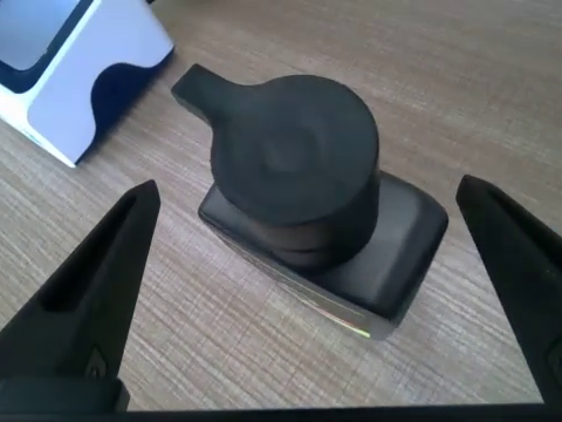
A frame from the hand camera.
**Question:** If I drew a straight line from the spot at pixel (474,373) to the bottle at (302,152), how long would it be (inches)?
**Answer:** 5.9

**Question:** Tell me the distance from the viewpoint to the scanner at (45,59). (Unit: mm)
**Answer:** 211

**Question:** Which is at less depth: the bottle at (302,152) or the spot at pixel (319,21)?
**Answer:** bottle at (302,152)

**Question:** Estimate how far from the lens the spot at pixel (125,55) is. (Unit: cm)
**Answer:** 23.9

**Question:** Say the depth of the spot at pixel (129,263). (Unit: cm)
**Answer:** 9.7

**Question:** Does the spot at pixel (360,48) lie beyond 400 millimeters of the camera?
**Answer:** no

